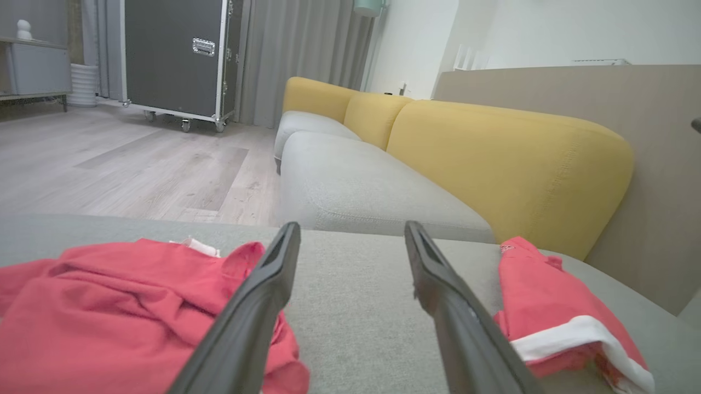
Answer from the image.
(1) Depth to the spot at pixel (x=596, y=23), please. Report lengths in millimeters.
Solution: Depth: 1099 mm.
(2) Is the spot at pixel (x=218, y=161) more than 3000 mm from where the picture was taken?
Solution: No.
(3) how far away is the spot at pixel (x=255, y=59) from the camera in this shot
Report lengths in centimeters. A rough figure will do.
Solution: 300 cm or so.
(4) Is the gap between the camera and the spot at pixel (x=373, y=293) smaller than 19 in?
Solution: Yes.
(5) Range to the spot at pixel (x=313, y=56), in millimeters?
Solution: It's 3119 mm away.
